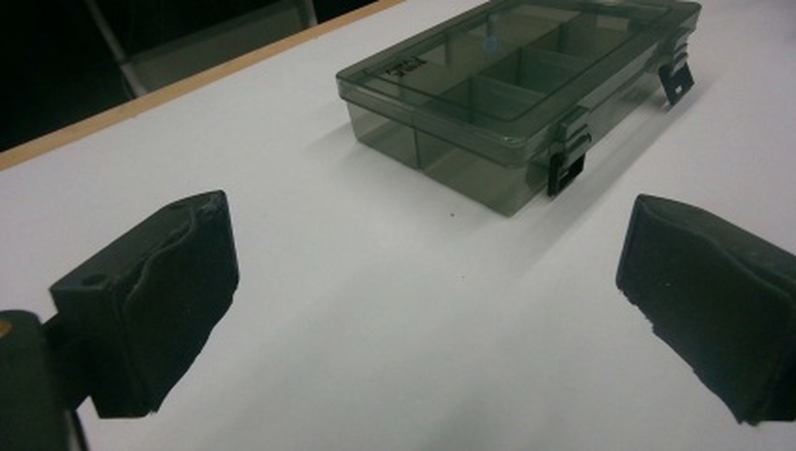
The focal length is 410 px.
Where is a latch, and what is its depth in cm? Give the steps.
Position in the image: (571, 145)
Edge pixels: (555, 193), (583, 108)
Span in the image = sqrt((583 - 555)**2 + (193 - 108)**2) = 89 px
Physical span ~ 4.3 cm
Depth = focal length * physical span / span in the image = 410 * 4.3 / 89 = 19.8 cm
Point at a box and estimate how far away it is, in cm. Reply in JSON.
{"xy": [487, 100], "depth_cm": 23.3}
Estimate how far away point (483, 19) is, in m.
0.311
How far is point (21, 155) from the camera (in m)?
0.368
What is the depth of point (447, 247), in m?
0.198
